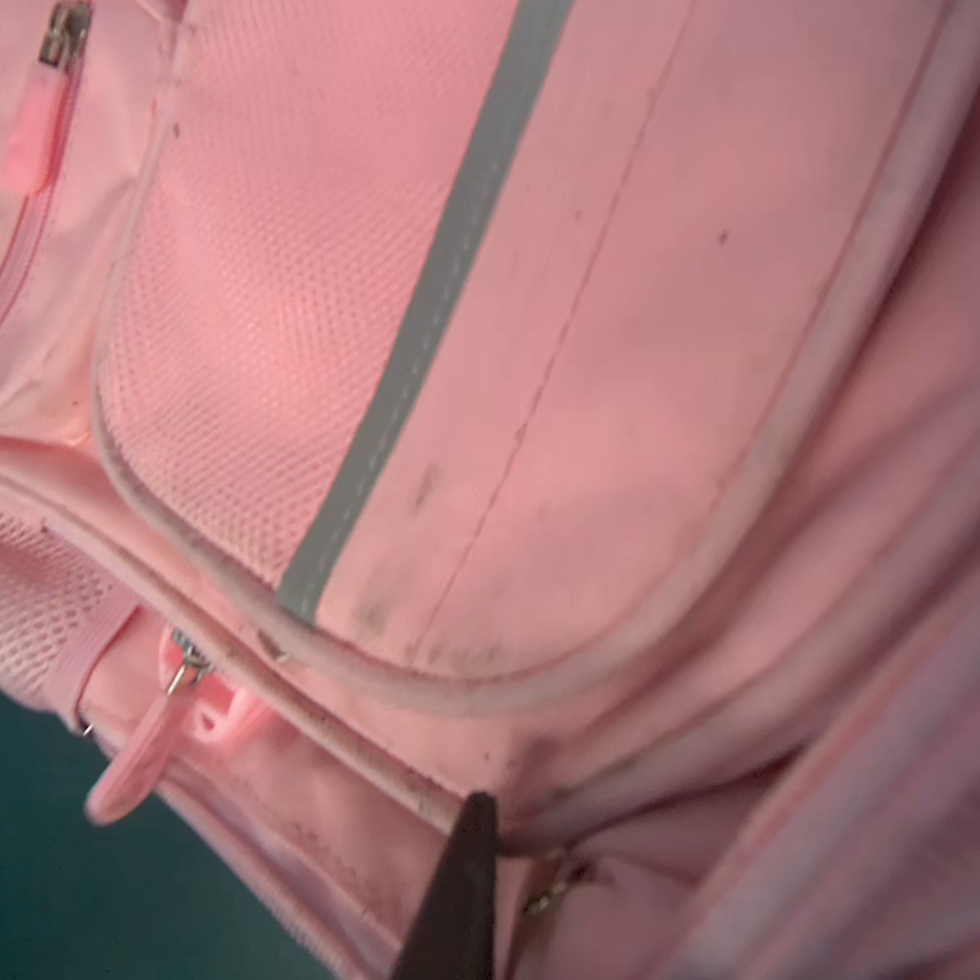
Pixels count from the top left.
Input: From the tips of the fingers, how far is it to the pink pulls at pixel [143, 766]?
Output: 3.8 in
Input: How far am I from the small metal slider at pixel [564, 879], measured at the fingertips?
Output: 0.3 in
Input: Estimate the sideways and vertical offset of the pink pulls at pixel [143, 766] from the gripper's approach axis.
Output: 3.3 in left / 1.1 in down
